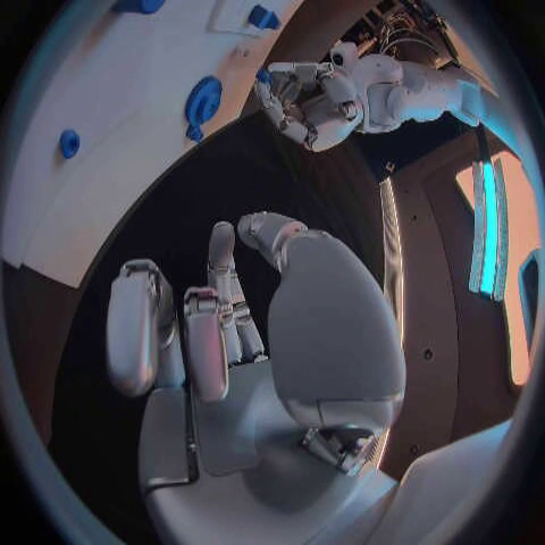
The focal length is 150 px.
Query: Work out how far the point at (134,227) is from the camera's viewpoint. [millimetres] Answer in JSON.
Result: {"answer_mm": 168}
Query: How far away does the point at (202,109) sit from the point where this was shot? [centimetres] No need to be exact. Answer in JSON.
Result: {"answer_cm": 14}
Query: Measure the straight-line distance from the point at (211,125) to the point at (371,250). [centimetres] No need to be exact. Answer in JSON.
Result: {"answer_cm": 179}
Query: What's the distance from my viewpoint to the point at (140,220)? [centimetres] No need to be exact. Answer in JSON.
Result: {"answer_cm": 17}
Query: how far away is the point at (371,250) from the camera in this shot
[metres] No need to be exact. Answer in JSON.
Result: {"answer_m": 1.49}
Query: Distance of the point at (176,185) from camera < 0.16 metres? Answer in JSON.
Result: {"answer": false}
